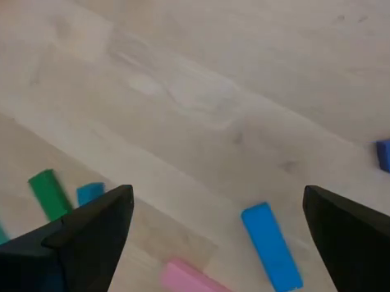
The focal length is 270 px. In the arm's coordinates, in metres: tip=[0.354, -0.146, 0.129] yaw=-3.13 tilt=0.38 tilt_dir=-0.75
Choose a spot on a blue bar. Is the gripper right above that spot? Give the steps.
Blue bar: pixel (270, 247)
Spot straight below the gripper: (247, 156)
Gap right in the image ≈ 0.023 m
Gap up in the image ≈ -0.075 m
Image right, in the arm's axes = (cos(yaw), sin(yaw)) = (cos(-3.13), sin(-3.13)) = (-1.000, -0.012)
Image up, in the arm's axes = (-sin(yaw), cos(yaw)) = (0.012, -1.000)
Move = gap right × image right + gap up × image up = 0.023 × (-1.000, -0.012) + (-0.075) × (0.012, -1.000) = (-0.024, 0.075) m
Target = tip + move = (0.354, -0.146) + (-0.024, 0.075) = (0.330, -0.071) m
Length of the move = √((-0.024)² + 0.075²) = 0.079 m
Lined up (within 0.02 m)? 0.079 ≥ 0.02, so no
